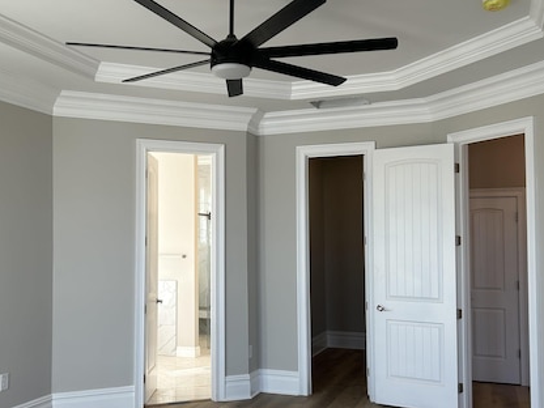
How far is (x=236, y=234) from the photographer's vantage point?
523 centimetres

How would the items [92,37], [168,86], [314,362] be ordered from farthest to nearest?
[314,362] > [168,86] > [92,37]

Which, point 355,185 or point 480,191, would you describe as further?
point 355,185

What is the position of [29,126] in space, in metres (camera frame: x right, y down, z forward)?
(-1.92, -0.62, 4.31)

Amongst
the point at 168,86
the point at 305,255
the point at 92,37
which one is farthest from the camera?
the point at 305,255

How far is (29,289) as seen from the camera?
425 centimetres

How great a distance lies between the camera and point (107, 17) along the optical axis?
11.3ft

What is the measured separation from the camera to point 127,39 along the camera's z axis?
3.78 meters

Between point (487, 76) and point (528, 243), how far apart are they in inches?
50.8

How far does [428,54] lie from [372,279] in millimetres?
2042

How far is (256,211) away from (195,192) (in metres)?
1.92

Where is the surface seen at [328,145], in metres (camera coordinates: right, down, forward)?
(0.53, -0.55, 5.40)

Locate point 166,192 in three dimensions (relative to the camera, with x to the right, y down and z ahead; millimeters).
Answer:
(-1379, -144, 7250)

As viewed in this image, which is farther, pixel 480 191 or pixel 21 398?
pixel 480 191

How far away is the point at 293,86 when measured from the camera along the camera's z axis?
4852mm

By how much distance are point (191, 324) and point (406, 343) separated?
3.07 metres

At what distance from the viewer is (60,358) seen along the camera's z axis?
14.7 feet

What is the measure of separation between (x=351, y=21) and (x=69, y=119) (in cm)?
245

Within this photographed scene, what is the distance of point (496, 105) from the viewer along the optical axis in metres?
4.56

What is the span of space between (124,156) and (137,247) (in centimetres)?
80

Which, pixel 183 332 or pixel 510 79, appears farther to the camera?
pixel 183 332

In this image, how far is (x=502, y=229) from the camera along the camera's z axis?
5901 mm

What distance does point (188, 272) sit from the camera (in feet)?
23.5
